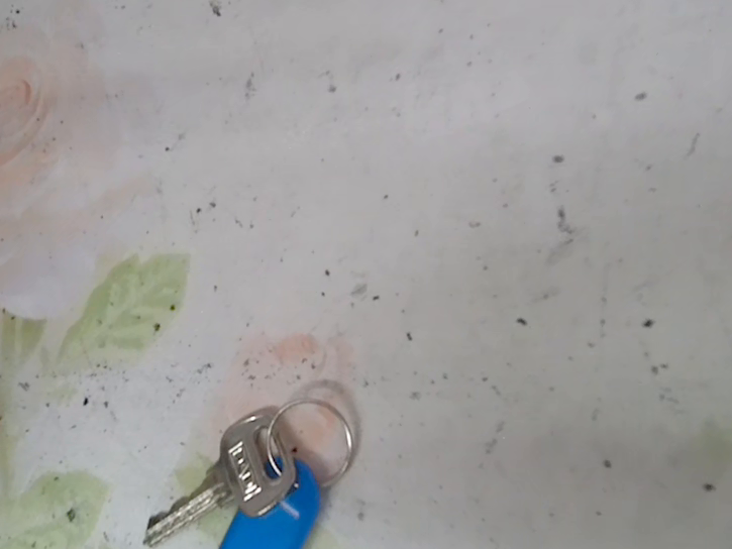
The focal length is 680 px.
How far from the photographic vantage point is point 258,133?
20.9 centimetres

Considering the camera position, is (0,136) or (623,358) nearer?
(623,358)

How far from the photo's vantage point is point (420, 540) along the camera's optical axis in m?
0.172

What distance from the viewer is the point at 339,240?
0.639 feet

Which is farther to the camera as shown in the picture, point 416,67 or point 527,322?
point 416,67

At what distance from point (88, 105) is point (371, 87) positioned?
0.101 metres

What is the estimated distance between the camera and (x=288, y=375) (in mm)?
190

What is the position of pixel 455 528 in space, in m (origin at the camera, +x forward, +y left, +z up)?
(0.171, -0.021, -0.060)

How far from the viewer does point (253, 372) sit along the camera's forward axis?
0.193 m

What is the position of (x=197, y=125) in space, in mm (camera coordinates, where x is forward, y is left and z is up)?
(215, 55, 44)

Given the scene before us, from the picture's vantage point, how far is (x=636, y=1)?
7.44 inches

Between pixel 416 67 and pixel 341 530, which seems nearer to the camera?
pixel 341 530

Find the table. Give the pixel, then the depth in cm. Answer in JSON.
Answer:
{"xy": [678, 114], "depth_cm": 18.0}

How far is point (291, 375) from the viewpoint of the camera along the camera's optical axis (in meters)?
0.190

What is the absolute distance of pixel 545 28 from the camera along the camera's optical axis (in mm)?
193

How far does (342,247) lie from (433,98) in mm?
46

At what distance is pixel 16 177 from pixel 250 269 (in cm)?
10.1

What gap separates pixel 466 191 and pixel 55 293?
5.36 inches
